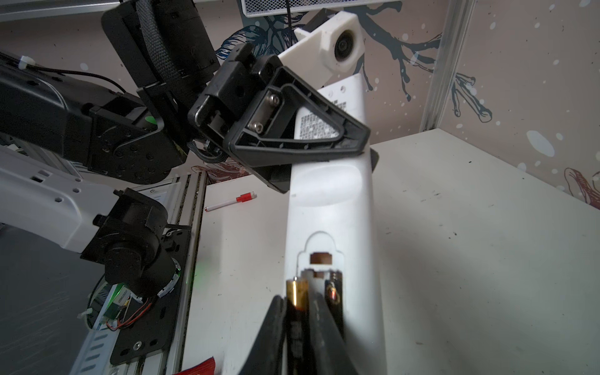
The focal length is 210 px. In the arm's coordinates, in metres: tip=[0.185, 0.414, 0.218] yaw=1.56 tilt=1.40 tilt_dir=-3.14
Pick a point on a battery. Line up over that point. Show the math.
Battery: pixel (296, 294)
Where the gripper would land: (296, 304)
Gap right in the picture ≈ 0.001 m
Gap up in the picture ≈ 0.000 m
Picture right, in the arm's axes = (cos(yaw), sin(yaw)) = (cos(1.56), sin(1.56)) = (0.011, 1.000)
Picture up, in the arm's axes = (-sin(yaw), cos(yaw)) = (-1.000, 0.011)
Move = gap right * picture right + gap up * picture up = 0.001 * (0.011, 1.000) + 0.000 * (-1.000, 0.011) = (0.000, 0.001) m
New position = tip + move = (0.185, 0.414) + (0.000, 0.001) = (0.185, 0.415) m
Distance to move = sqrt(0.000^2 + 0.001^2) = 0.001 m
Lined up already (within 0.02 m)? 0.001 < 0.02, so yes
